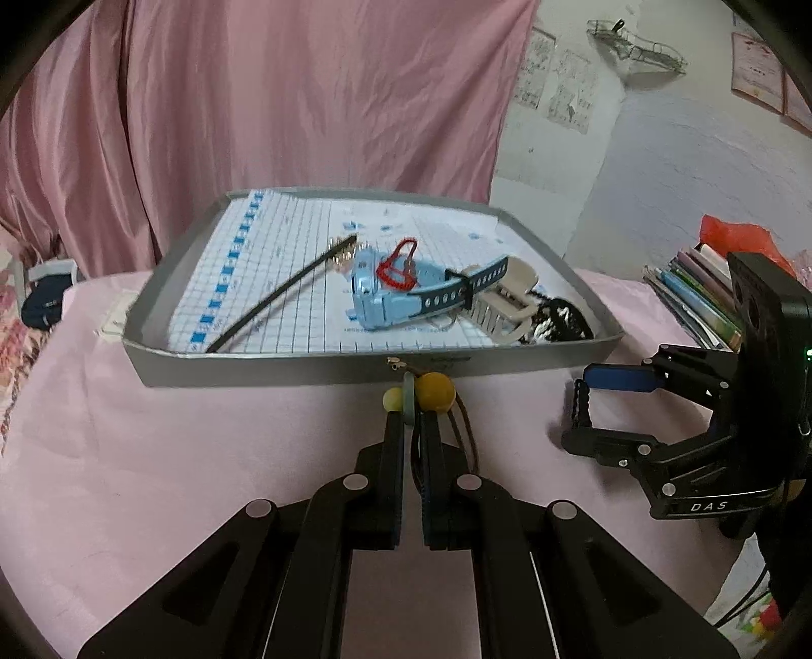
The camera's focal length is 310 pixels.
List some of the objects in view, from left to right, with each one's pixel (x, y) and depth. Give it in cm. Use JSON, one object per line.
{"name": "gray tray", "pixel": [144, 340], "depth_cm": 13.3}
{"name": "red hair tie", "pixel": [406, 279], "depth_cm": 17.9}
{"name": "light blue watch", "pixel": [439, 290], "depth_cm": 18.1}

